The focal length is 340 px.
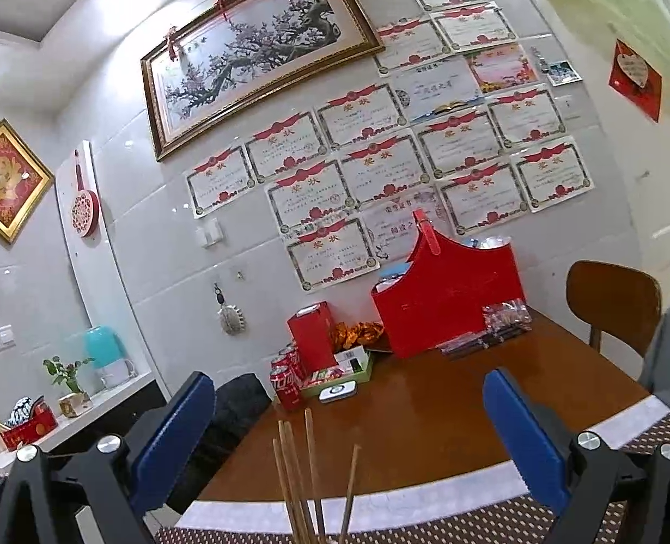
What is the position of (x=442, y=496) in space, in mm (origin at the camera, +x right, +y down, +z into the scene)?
(140, 300, 359)

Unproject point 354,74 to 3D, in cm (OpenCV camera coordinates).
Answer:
(6.0, -68.6, 102.5)

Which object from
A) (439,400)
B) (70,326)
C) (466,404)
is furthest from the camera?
(70,326)

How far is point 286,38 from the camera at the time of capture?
3.406 ft

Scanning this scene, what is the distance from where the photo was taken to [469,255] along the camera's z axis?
32.84 inches

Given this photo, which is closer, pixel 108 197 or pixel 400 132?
pixel 400 132

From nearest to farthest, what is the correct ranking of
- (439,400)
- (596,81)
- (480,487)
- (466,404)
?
(480,487)
(466,404)
(439,400)
(596,81)

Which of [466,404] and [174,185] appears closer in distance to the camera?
[466,404]

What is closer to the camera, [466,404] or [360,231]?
[466,404]

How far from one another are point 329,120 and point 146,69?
95.1 centimetres

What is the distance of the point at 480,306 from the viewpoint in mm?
855

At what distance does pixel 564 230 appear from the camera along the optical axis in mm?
951

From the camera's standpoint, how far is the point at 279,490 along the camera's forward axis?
506 mm

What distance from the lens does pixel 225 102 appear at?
111.9 cm

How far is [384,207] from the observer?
3.521ft

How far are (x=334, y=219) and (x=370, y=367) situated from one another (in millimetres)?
493

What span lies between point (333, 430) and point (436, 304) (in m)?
0.433

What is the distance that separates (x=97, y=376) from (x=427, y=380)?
1419 mm

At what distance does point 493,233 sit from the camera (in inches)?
39.75

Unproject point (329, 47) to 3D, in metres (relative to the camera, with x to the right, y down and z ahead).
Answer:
(-0.029, -0.809, 1.014)

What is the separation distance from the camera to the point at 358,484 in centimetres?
46.1

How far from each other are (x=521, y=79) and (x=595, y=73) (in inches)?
14.45

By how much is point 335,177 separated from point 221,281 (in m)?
0.571
